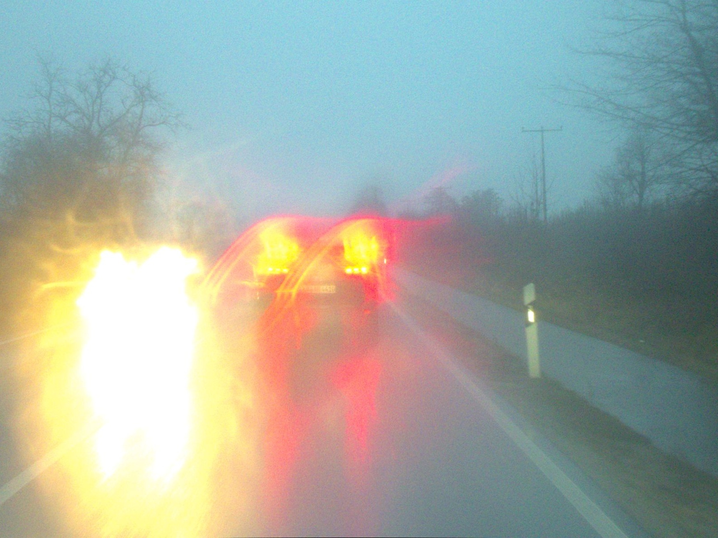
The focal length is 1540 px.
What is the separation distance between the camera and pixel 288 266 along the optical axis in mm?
20911

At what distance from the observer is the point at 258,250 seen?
825 inches

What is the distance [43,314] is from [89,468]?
36649 mm

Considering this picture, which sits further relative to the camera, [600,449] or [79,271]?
[79,271]

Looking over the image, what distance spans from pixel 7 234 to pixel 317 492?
77.0ft

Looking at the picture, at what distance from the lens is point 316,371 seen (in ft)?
69.1

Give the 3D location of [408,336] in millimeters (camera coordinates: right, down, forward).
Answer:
(665, 903, 20867)

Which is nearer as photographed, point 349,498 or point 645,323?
point 349,498

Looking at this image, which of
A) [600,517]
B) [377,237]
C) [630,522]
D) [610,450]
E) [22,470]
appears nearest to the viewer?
[630,522]

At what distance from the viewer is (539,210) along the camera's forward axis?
167 ft

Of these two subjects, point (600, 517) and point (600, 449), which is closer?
point (600, 517)

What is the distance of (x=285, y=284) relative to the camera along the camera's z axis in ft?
68.3

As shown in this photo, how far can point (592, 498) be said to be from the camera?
9.28 meters

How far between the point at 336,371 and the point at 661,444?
8.53 metres

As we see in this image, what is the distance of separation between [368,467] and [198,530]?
12.6 metres

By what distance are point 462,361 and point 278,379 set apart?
277cm

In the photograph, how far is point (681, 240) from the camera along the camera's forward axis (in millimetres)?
57078

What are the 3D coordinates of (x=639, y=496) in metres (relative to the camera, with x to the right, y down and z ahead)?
(1.75, 1.41, 9.61)

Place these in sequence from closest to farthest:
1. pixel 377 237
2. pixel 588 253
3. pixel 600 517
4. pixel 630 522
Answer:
pixel 630 522, pixel 600 517, pixel 377 237, pixel 588 253

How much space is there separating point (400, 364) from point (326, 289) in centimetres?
142

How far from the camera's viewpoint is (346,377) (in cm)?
2090

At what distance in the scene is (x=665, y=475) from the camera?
10917 millimetres

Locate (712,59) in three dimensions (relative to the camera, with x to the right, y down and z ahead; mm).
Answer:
(7929, -4664, 34524)
